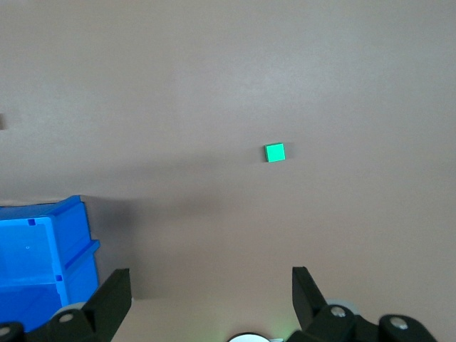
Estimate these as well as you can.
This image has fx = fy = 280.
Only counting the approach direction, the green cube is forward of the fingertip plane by 17 in.
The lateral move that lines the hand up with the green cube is 4 in to the right.
